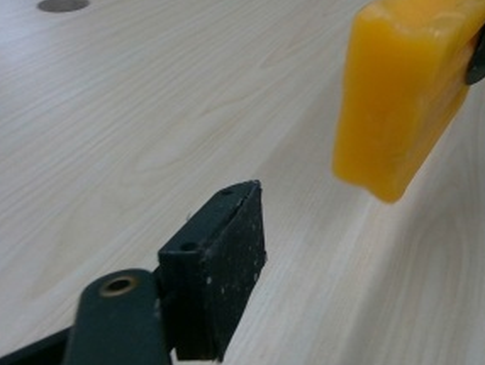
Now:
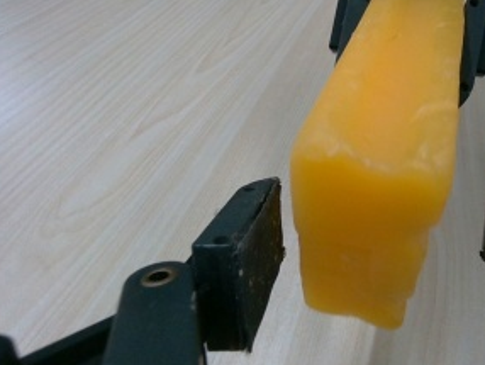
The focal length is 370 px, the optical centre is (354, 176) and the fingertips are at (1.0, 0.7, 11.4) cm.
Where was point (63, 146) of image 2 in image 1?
[142, 113]
